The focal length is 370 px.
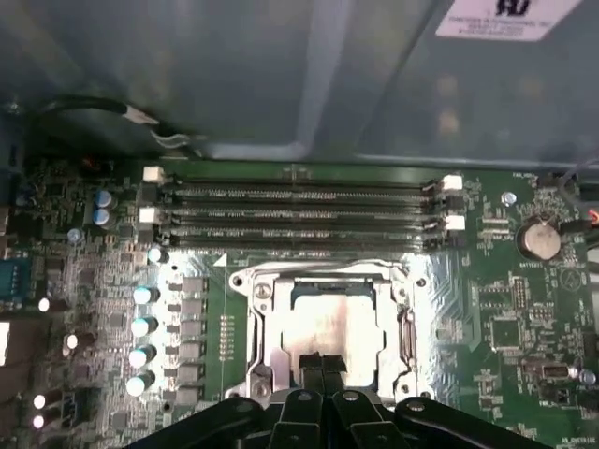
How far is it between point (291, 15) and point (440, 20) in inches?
1.56

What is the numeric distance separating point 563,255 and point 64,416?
265mm

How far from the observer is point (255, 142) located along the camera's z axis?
0.187 meters

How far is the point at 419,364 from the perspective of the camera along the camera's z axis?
0.188 m

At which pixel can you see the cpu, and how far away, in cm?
[334,321], 18.1 cm

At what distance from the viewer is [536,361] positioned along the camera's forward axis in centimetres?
19.3

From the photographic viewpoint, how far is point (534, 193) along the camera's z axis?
20.8 centimetres

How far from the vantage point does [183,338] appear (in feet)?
0.594

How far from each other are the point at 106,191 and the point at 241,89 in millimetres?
102

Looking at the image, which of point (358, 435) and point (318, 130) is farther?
point (318, 130)

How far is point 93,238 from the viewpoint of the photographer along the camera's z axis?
188mm

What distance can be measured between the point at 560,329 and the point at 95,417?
0.790 ft

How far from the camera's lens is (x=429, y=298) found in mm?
194

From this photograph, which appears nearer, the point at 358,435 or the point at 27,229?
the point at 358,435

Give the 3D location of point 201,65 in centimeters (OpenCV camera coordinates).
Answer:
(-3.3, -5.5, 12.3)

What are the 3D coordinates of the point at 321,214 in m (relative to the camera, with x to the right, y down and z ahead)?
(0.012, -0.008, 0.196)

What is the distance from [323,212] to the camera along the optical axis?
19.6cm

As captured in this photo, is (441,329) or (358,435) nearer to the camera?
(358,435)

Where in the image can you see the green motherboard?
[524, 309]
